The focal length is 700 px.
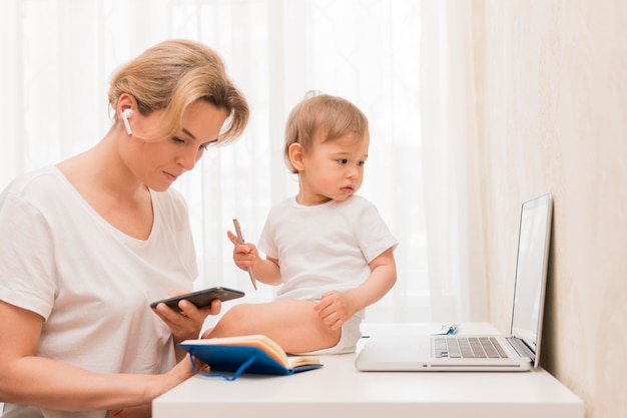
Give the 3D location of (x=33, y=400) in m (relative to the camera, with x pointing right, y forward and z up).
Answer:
(-0.46, 1.16, -0.32)

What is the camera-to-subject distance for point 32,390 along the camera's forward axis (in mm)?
1146

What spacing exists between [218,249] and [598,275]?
186 cm

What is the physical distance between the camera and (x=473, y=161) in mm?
2453

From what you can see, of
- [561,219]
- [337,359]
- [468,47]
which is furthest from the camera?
[468,47]

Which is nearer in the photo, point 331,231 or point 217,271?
point 331,231

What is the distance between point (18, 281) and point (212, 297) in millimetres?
323

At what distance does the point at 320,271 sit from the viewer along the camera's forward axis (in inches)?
54.8

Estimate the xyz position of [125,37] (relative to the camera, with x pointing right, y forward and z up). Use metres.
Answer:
(-0.73, 2.73, 0.67)

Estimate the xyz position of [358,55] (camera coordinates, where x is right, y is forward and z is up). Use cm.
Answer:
(16, 258, 56)

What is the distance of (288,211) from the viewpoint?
1511mm

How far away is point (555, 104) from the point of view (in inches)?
42.8

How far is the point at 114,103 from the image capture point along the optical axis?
137cm

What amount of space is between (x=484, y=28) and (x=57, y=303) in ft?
5.66

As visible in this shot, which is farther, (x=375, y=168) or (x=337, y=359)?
(x=375, y=168)

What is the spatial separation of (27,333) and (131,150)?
0.38m

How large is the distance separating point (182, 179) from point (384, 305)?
871 millimetres

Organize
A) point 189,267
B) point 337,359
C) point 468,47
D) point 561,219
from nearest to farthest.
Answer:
1. point 561,219
2. point 337,359
3. point 189,267
4. point 468,47

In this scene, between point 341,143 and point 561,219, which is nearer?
point 561,219

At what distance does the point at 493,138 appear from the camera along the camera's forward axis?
78.0 inches

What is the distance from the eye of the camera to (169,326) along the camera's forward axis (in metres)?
1.35

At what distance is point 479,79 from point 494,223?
0.63m

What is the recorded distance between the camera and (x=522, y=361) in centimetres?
108
